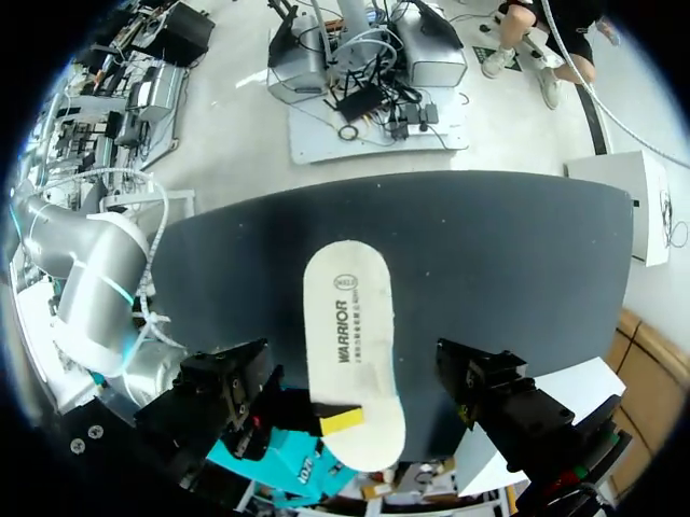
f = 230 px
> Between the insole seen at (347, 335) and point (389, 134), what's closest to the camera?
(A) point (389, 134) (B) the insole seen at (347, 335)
B
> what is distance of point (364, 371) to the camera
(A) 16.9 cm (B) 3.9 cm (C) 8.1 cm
A
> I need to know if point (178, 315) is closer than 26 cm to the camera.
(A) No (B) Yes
A
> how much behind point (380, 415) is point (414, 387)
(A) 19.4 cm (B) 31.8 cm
A
